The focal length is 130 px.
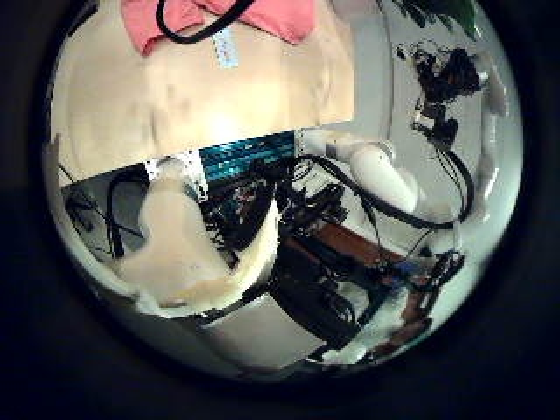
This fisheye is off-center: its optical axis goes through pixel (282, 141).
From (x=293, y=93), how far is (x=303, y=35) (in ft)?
0.617

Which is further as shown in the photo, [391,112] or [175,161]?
[391,112]

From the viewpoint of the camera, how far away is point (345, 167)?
1253 millimetres

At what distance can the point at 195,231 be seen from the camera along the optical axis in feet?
0.349

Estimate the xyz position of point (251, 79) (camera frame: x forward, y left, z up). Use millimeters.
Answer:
(295, 74, 149)

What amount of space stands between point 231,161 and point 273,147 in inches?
5.79

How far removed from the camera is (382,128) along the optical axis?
928 mm

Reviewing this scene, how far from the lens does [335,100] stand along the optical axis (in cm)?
53.6

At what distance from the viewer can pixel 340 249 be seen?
3.328 ft

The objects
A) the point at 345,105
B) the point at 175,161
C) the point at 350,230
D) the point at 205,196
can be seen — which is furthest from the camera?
the point at 350,230

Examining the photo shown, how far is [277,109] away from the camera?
36.2 centimetres

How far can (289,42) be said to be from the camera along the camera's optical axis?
1.096ft

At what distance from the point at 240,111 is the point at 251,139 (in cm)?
10.9

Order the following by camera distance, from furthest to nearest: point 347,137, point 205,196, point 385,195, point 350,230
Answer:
1. point 350,230
2. point 347,137
3. point 205,196
4. point 385,195

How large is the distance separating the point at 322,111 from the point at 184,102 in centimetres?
44.9

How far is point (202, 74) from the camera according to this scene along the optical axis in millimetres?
225

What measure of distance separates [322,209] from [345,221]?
153.2cm

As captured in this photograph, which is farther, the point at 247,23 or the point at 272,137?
the point at 272,137

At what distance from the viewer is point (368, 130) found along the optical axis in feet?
3.361

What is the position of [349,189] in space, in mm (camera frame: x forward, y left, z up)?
(1261, -709, -508)

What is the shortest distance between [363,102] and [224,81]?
112.2cm

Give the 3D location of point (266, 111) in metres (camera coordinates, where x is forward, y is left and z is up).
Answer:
(0.342, 0.040, 0.081)
